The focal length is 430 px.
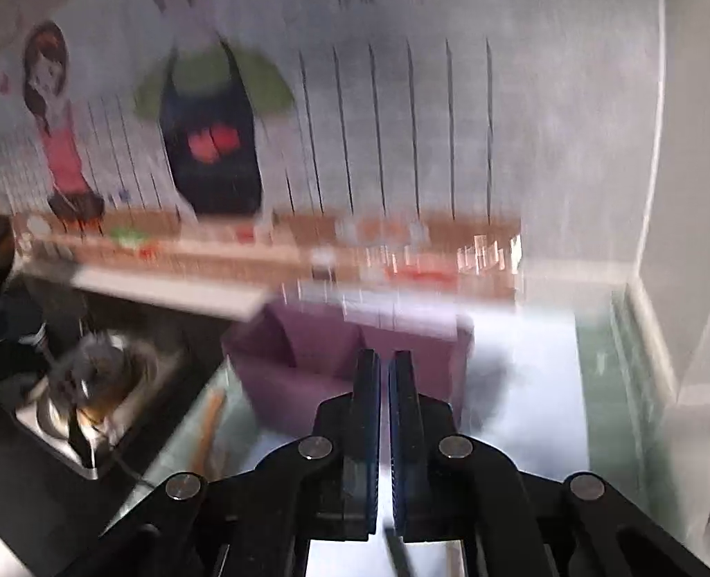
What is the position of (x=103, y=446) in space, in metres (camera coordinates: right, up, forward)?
(-0.264, -0.169, 0.369)

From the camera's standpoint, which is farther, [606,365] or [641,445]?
[606,365]

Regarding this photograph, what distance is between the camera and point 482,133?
16.17 inches

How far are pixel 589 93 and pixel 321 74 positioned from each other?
0.29 metres

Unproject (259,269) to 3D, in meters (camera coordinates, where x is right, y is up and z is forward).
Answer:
(-0.137, 0.026, 0.599)

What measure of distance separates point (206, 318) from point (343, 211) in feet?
0.78

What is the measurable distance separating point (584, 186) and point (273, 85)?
37.3 centimetres

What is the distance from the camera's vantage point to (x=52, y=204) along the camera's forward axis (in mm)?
729

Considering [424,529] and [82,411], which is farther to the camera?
[82,411]

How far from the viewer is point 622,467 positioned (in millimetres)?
291

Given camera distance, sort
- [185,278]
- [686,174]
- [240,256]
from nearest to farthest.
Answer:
[686,174], [240,256], [185,278]

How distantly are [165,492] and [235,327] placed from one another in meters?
0.48

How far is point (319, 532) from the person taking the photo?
0.07 m

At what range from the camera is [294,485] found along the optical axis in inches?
2.84

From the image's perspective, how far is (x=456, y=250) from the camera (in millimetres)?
494

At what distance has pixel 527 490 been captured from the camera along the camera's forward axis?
70mm

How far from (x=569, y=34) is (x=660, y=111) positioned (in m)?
0.12

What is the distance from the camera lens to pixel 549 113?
1.230 ft

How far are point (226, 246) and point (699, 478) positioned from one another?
2.129 feet

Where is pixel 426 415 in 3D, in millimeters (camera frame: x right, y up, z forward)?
(16, -30, 95)

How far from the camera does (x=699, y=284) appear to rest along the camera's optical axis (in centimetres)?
25.9

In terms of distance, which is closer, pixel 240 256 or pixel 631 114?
pixel 631 114

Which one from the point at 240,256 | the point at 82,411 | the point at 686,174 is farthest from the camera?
the point at 240,256
